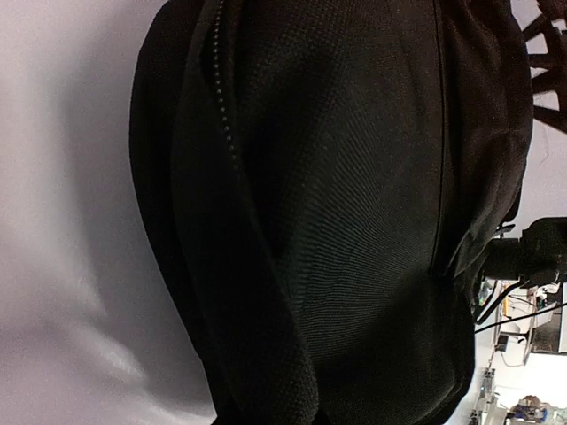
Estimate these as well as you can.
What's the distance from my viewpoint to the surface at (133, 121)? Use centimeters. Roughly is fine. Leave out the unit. 8
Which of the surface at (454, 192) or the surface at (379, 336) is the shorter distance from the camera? surface at (379, 336)
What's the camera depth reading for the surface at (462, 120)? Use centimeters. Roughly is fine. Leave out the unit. 19
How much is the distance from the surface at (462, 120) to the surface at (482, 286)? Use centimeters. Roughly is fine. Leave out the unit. 29
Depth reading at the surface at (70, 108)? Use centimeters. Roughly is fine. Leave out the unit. 8
